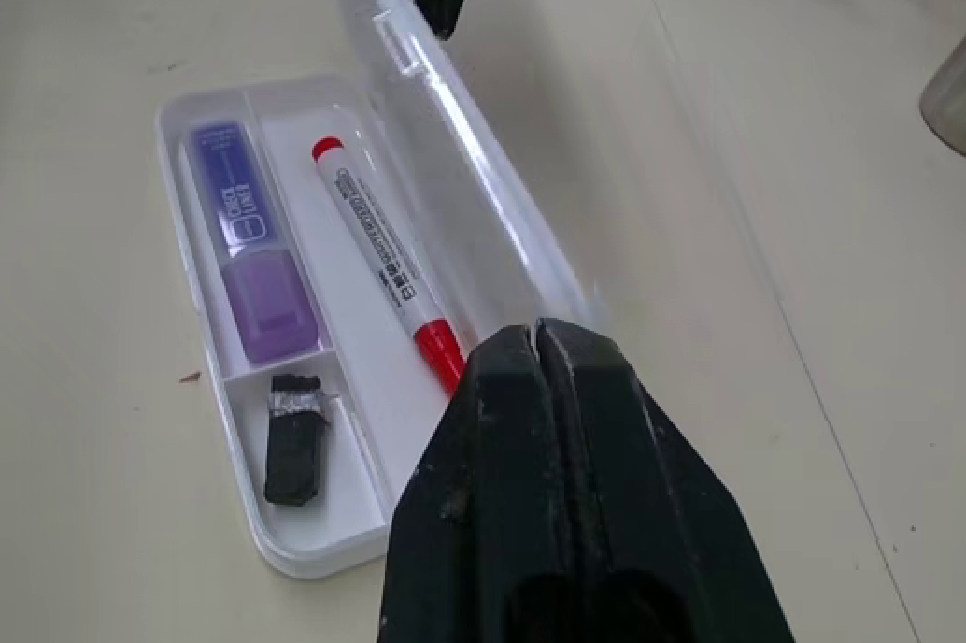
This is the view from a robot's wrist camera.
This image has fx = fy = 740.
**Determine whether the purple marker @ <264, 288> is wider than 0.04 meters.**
no

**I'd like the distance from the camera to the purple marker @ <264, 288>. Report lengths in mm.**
263

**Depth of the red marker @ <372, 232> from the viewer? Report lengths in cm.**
29.1

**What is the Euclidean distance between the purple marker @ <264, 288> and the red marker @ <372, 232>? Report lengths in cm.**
5.0

